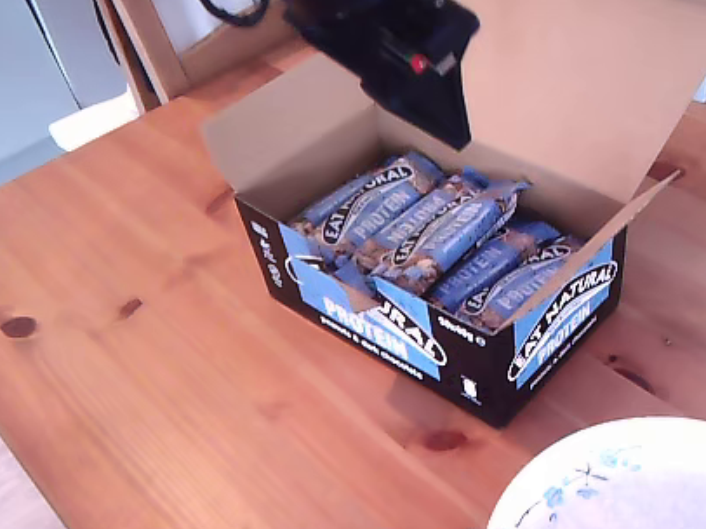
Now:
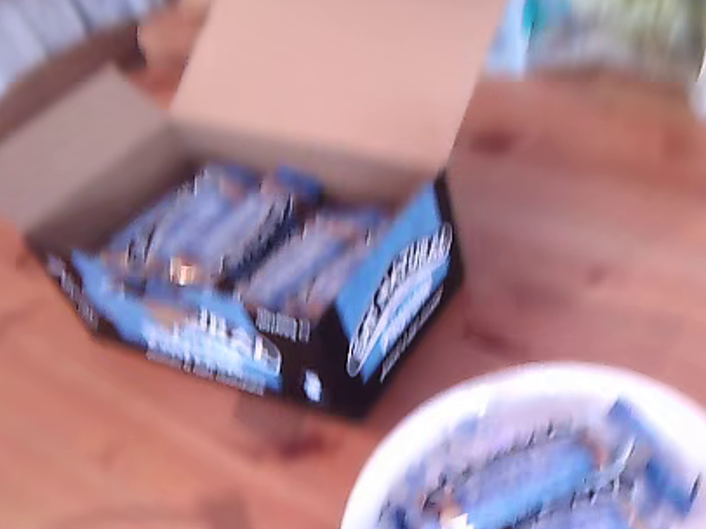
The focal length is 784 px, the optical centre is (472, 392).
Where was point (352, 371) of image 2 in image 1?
[510, 377]
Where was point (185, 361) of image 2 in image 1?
[356, 333]
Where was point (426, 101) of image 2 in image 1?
[622, 138]
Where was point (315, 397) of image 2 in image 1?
[469, 396]
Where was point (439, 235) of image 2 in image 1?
[607, 266]
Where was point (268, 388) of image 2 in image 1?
[427, 375]
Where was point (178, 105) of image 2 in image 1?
hidden
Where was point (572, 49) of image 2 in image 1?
out of view
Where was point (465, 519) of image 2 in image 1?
out of view
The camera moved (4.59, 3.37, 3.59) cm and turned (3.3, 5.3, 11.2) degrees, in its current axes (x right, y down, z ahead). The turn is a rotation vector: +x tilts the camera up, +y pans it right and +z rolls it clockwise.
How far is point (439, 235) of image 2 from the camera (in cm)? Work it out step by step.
Same point in image 1: (607, 266)
Lens distortion: small
Corrected for the turn = (607, 266) rotated by (-3.3, -5.3, -11.2) degrees = (511, 296)
Shift in x = 511 - 439 = 72 px
Pixels from centre = 511 - 472 = 39 px
Depth = (focal length * move right - pixels from centre * move ahead) / shift = (784 * 4.59 - 39 * 3.59) / 72 = (3598.56 - 140.01) / 72 = 3458.55 / 72 = 48.0 cm
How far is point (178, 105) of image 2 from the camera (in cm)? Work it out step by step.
Same point in image 1: hidden, so can't triangulate
Depth by eye: about 56.1 cm
